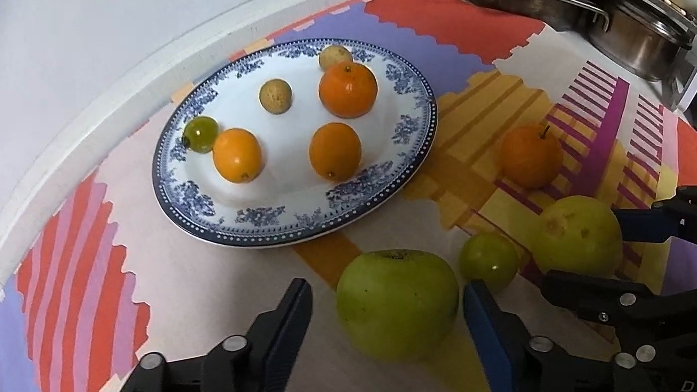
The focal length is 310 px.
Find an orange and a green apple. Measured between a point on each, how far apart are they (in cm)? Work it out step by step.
Orange: pixel (347, 87), depth ≈ 19.3 cm
Green apple: pixel (397, 298), depth ≈ 10.2 cm
Offset in the image plane ≈ 11.5 cm
Depth offset = 19.3 - 10.2 = 9.1 cm
Straight-line distance = √(offset in the image plane² + depth offset²) = √(11.5² + 9.1²) = 14.7 cm
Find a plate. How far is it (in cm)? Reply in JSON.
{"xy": [286, 206], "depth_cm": 16.8}
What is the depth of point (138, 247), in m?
0.16
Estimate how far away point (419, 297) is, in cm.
10.3
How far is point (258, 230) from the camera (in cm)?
15.5
